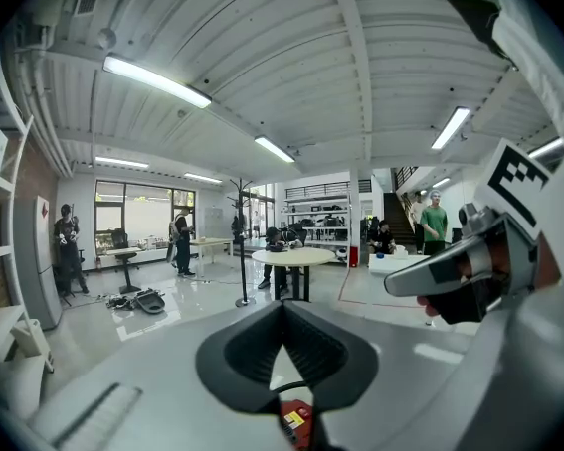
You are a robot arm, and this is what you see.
- Estimate how far point (x=168, y=172) lies from point (x=201, y=225) in the physical scene. Use feet. Round it. Number only.
= 7
- camera to point (x=323, y=181) distance pls
Use feet. Round it. Number only.
= 17
- Distance of point (x=183, y=264) from the lens, in feet? Round it. Number only.
= 9
- depth check: point (x=201, y=225) vs point (x=211, y=294), which is farther
= point (x=201, y=225)
- Am I right that point (x=248, y=131) is closer to the camera than point (x=168, y=172), or not? (yes/no)
= Yes
